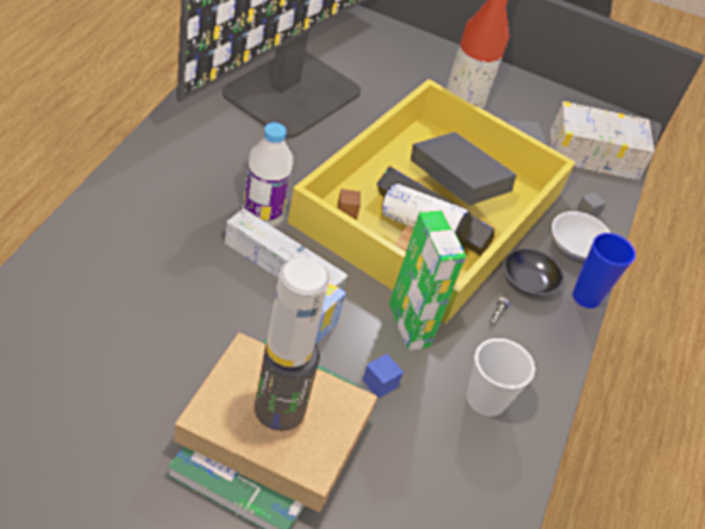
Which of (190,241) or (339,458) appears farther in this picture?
(190,241)

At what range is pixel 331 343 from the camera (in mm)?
1340

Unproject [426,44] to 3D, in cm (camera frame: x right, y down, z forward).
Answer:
(14.7, -43.7, 189.9)

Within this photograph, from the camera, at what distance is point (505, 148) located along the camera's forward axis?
65.37 inches

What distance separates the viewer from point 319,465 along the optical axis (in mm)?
1127

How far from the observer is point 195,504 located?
3.710ft

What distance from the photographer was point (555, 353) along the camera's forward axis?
1404 mm

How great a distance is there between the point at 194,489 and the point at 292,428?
143mm

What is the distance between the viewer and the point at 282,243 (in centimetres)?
139.0

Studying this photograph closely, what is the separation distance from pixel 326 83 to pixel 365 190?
275mm

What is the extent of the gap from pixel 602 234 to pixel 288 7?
0.615 m

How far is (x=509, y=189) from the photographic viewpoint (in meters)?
1.522

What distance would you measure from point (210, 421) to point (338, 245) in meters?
0.408

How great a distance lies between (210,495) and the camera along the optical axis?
3.726ft

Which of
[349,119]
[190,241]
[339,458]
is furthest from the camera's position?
[349,119]

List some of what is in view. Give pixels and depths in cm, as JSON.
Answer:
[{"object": "can", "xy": [285, 392], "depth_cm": 108.5}, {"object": "bowl", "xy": [532, 272], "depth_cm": 150.9}, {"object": "bottle", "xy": [268, 177], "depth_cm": 139.5}]

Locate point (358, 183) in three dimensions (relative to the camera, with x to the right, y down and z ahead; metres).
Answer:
(0.010, -0.134, 1.577)
